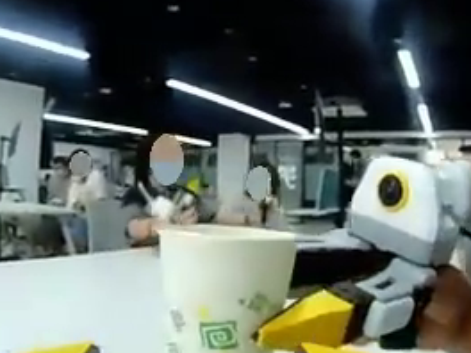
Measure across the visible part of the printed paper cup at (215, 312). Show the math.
True size ≈ 4.9 cm
Edge pixels: (168, 312), (275, 312)
Size in pixels = 275 - 168 = 107 px
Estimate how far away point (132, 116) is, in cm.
555.9
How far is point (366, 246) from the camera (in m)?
0.252
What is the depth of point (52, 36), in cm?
376.5
